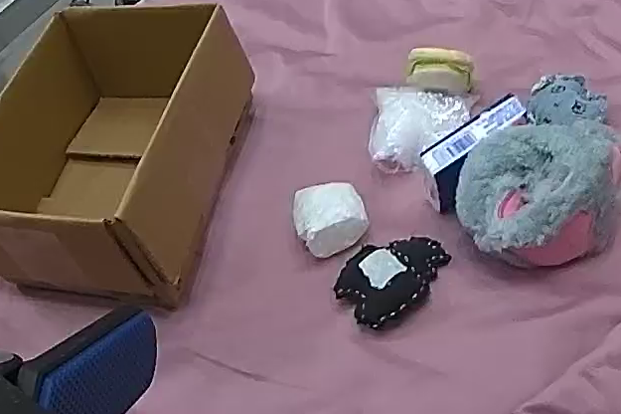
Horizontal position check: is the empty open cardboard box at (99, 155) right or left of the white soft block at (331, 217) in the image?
left
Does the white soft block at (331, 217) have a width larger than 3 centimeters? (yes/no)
Yes
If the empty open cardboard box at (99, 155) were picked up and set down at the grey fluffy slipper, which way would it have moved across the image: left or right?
right
